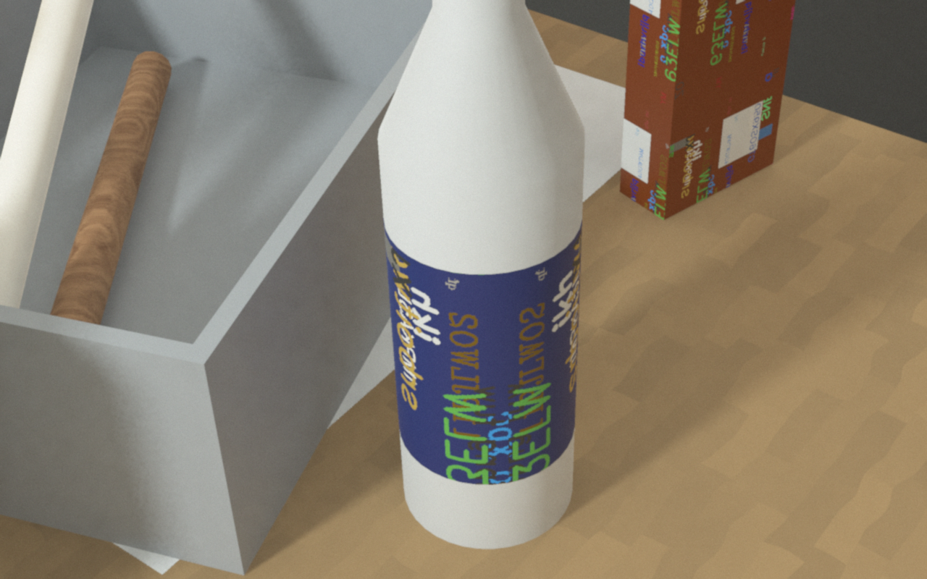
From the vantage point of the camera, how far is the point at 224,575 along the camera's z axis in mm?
586

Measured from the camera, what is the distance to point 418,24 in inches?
33.65

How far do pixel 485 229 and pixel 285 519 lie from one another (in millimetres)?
194

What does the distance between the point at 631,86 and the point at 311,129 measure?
8.40 inches

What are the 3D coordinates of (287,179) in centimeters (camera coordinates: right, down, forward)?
(-10.3, -6.5, 81.2)

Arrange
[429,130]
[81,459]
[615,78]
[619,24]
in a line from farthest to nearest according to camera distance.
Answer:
[619,24] → [615,78] → [81,459] → [429,130]

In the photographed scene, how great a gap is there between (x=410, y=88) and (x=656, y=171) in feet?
1.010

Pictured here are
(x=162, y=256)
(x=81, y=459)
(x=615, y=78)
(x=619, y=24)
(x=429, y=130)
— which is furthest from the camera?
(x=619, y=24)

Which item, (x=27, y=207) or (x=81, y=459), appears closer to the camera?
(x=81, y=459)

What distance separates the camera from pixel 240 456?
21.96 inches

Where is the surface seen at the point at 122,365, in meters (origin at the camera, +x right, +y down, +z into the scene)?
(-0.130, 0.029, 0.525)

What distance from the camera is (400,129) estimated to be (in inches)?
19.17

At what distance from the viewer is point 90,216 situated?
74.6cm

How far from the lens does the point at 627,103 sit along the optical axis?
76.0cm

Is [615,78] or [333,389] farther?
[615,78]

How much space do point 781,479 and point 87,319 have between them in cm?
34.3

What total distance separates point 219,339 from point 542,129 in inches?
5.79

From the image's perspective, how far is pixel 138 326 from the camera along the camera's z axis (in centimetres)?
71.1

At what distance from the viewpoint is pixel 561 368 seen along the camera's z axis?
0.548m

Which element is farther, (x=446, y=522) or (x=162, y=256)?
(x=162, y=256)

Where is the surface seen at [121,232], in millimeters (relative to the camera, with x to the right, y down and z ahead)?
(-185, -31, 748)

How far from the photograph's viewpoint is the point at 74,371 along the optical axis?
53.6cm

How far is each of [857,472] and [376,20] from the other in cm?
41.8
